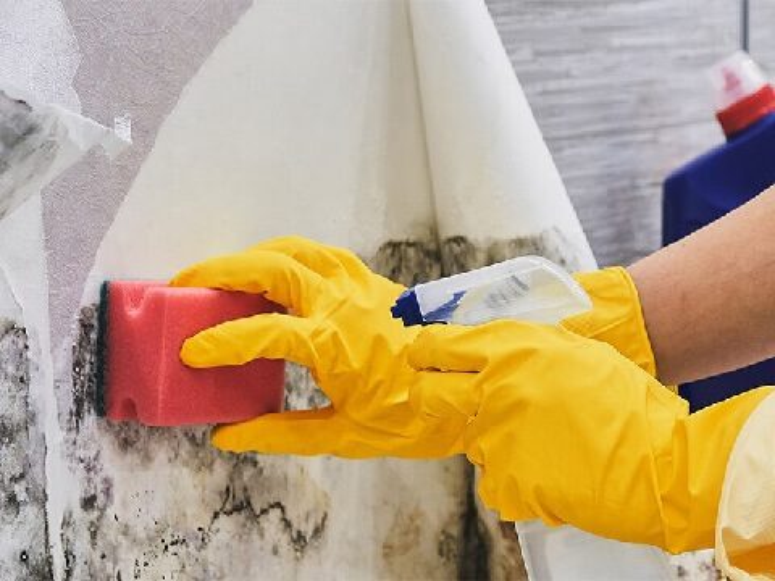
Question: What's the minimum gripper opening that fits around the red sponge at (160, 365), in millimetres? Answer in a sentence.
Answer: I'd say 79 millimetres.

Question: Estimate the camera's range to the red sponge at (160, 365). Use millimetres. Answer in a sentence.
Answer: It's about 897 millimetres away.

